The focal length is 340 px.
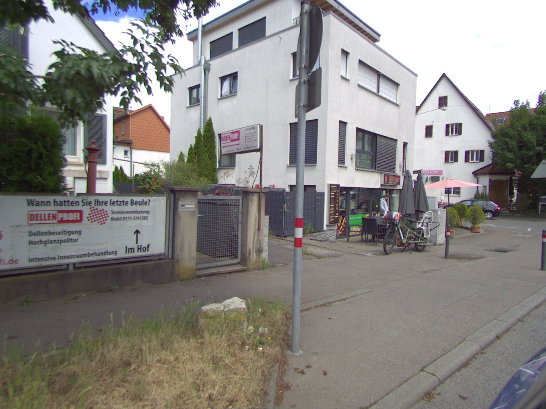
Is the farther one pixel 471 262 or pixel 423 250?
pixel 423 250

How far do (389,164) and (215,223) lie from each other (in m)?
12.4

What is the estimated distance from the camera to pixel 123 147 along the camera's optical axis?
28.2 meters

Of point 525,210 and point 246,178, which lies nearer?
point 246,178

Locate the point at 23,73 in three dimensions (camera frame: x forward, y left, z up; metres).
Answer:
(1.56, 1.19, 0.60)

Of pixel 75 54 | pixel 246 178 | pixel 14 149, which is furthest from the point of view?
pixel 246 178

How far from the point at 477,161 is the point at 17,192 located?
3524 centimetres

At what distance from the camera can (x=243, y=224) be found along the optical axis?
21.5ft

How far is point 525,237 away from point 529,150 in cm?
1595

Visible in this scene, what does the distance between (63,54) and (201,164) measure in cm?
1444

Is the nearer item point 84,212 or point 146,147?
point 84,212

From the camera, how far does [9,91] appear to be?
1655mm

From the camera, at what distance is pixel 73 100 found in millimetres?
1753

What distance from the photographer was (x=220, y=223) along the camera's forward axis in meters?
6.97

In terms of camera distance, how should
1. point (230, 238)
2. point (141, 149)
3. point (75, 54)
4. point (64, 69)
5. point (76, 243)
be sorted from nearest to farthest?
point (64, 69) < point (75, 54) < point (76, 243) < point (230, 238) < point (141, 149)

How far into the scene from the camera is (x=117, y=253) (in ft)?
16.2

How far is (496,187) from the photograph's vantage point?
30271 millimetres

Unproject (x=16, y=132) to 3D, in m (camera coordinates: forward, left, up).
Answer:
(4.14, 3.24, 0.88)

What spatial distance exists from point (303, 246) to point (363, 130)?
8188mm

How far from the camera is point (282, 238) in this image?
10.9m

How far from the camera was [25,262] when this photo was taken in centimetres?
421

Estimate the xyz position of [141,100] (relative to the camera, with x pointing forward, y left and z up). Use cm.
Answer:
(183, 73, 55)

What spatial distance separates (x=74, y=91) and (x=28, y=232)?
3535 millimetres
